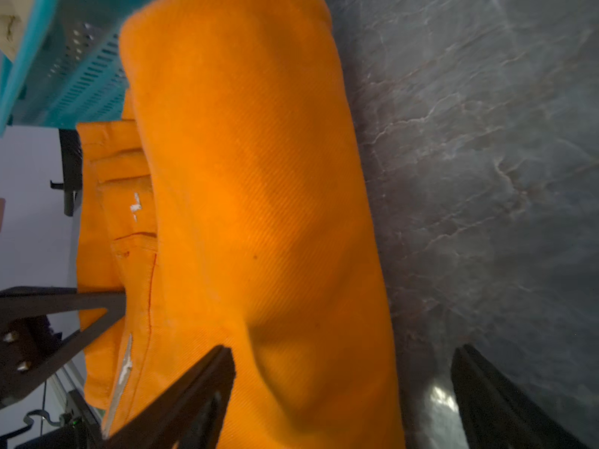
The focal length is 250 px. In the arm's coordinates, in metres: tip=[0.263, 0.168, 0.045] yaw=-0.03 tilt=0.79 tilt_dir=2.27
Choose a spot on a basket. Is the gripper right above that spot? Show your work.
Basket: at (64, 85)
Where the gripper would land: (377, 338)
Offset right in the image ~ -0.211 m
Offset up in the image ~ 0.151 m
Image right, in the arm's axes = (cos(yaw), sin(yaw)) = (cos(-0.03), sin(-0.03)) = (1.000, -0.030)
Image up, in the arm's axes = (-sin(yaw), cos(yaw)) = (0.030, 1.000)
Move = offset right * image right + offset up * image up = -0.211 * (1.000, -0.030) + 0.151 * (0.030, 1.000) = (-0.206, 0.157) m
Target = tip + move = (0.263, 0.168) + (-0.206, 0.157) = (0.057, 0.325) m
Length of the move = sqrt((-0.206)**2 + 0.157**2) = 0.259 m
Lined up (within 0.02 m)? 0.259 >= 0.02, so no
